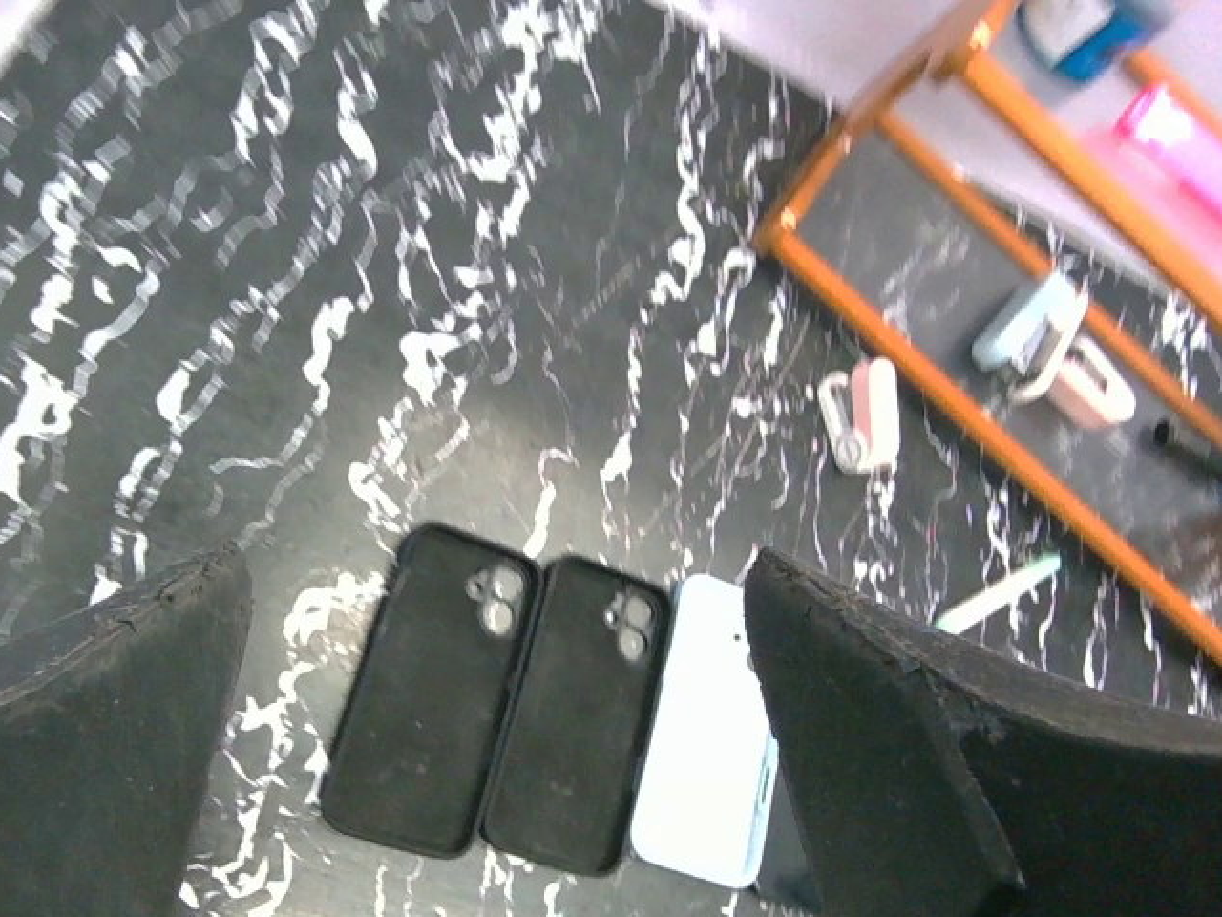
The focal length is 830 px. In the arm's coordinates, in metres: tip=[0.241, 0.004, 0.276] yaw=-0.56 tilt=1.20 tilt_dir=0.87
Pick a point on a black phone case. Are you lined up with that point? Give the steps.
Black phone case: pixel (430, 698)
Spot straight below the gripper: (306, 662)
Gap right in the picture ≈ 0.061 m
Gap up in the picture ≈ -0.016 m
Picture right, in the arm's axes = (cos(yaw), sin(yaw)) = (cos(-0.56), sin(-0.56)) = (0.847, -0.531)
Picture up, in the arm's axes = (-sin(yaw), cos(yaw)) = (0.531, 0.847)
Move = gap right × picture right + gap up × picture up = 0.061 × (0.847, -0.531) + (-0.016) × (0.531, 0.847) = (0.043, -0.046) m
New position = tip + move = (0.241, 0.004) + (0.043, -0.046) = (0.284, -0.042) m
Length of the move = √(0.043² + (-0.046)²) = 0.063 m
Lined up (within 0.02 m)? 0.063 ≥ 0.02, so no
